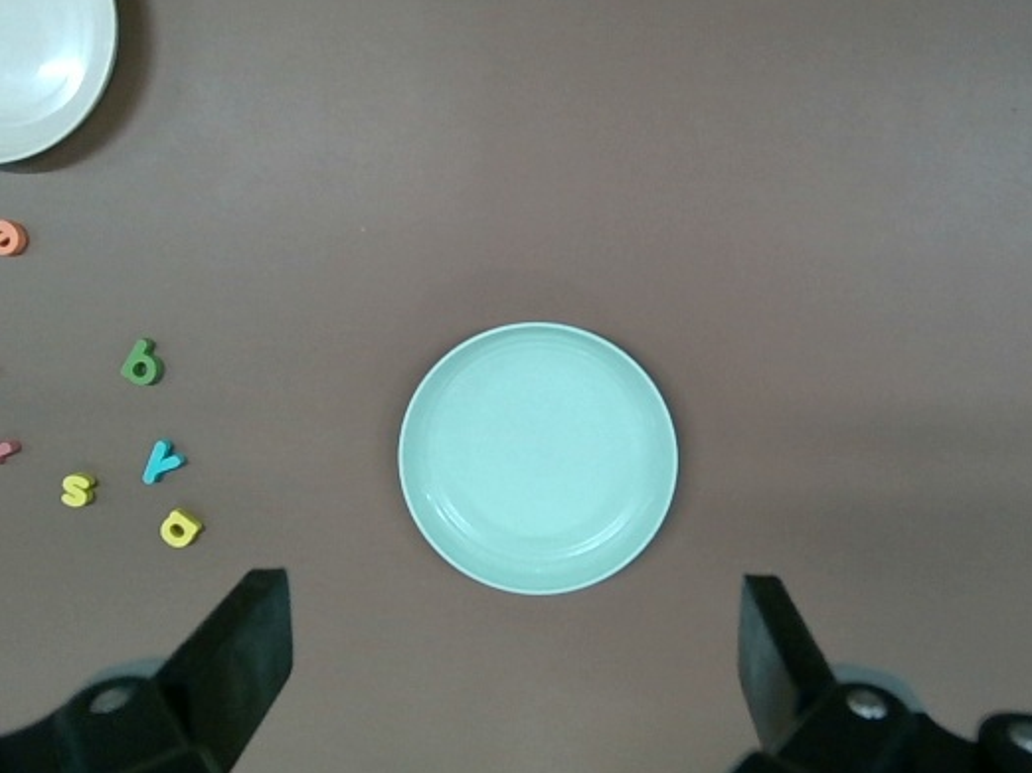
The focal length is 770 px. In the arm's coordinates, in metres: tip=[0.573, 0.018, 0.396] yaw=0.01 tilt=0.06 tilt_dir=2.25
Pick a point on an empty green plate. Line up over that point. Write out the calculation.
Empty green plate: at (540, 457)
Spot straight below the gripper: (574, 360)
Offset right in the image ≈ -0.025 m
Offset up in the image ≈ -0.072 m
Image right, in the arm's axes = (cos(yaw), sin(yaw)) = (cos(0.01), sin(0.01)) = (1.000, 0.010)
Image up, in the arm's axes = (-sin(yaw), cos(yaw)) = (-0.010, 1.000)
Move = offset right * image right + offset up * image up = -0.025 * (1.000, 0.010) + (-0.072) * (-0.010, 1.000) = (-0.024, -0.072) m
Target = tip + move = (0.573, 0.018) + (-0.024, -0.072) = (0.549, -0.054) m
Distance to move = sqrt((-0.024)^2 + (-0.072)^2) = 0.076 m
Lined up to begin with (within 0.02 m)? 0.076 >= 0.02, so no
